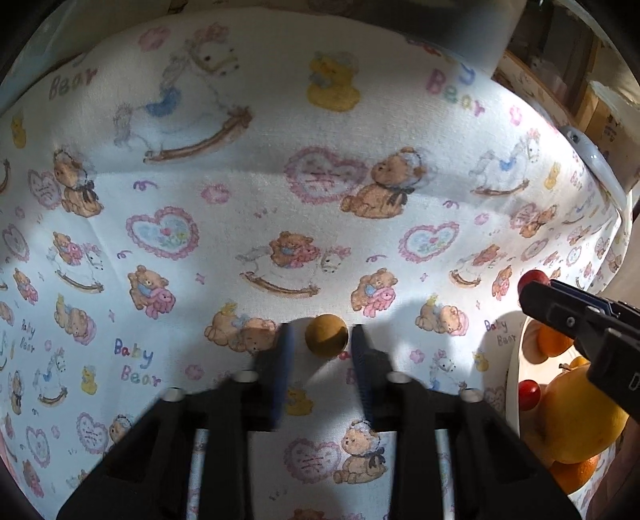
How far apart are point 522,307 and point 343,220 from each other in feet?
0.359

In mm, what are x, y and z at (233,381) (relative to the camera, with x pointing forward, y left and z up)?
(75, 30, -39)

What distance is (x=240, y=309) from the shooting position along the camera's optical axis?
12.9 centimetres

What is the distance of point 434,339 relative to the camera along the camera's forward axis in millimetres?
148

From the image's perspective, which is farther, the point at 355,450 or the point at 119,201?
the point at 355,450

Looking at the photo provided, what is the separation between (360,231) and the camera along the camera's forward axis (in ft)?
0.352

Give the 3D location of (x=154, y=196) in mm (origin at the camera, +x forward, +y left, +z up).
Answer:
(75, 62, 27)

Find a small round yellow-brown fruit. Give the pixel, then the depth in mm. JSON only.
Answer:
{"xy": [326, 335], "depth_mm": 118}

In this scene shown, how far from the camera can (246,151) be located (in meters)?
0.069

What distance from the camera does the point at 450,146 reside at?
0.073 meters

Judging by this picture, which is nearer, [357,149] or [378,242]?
[357,149]

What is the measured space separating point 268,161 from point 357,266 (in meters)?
0.074

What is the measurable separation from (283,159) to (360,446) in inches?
5.35

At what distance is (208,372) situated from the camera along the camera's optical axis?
0.373 ft

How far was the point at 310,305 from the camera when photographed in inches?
5.40

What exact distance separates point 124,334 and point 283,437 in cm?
11.0

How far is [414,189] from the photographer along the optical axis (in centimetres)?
9.1

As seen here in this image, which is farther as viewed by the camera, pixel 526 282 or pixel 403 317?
pixel 403 317
